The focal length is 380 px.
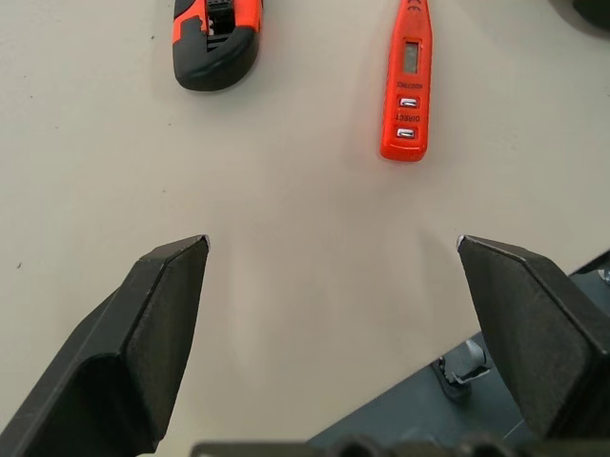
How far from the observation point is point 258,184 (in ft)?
0.495

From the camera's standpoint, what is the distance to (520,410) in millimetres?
74

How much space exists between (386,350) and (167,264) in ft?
0.290

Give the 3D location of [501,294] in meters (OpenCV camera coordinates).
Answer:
(0.043, 0.014, 0.082)

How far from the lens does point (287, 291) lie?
0.140 meters

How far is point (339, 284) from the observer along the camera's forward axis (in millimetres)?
140

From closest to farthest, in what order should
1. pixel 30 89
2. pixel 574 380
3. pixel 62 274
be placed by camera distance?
pixel 574 380 → pixel 62 274 → pixel 30 89

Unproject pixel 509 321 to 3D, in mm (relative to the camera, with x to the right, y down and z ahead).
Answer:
(43, 19, 79)

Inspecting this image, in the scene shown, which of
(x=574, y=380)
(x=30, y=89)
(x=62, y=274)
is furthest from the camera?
(x=30, y=89)

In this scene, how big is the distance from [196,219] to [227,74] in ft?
0.203

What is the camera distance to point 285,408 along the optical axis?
12.9 centimetres

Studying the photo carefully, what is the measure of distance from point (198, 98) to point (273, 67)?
0.035 m

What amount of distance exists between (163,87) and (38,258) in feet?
0.287

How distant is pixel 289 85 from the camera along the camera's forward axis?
163 mm

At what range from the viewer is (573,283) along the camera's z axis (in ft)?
0.225

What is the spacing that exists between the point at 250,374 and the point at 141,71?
13.8 cm

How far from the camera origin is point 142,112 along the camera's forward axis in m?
0.163

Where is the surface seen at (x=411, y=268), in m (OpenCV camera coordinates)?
(0.040, 0.014, 0.140)

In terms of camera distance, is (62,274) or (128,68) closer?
(62,274)

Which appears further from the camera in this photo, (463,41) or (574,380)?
(463,41)

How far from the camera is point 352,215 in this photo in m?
0.146

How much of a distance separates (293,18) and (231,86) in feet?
0.148
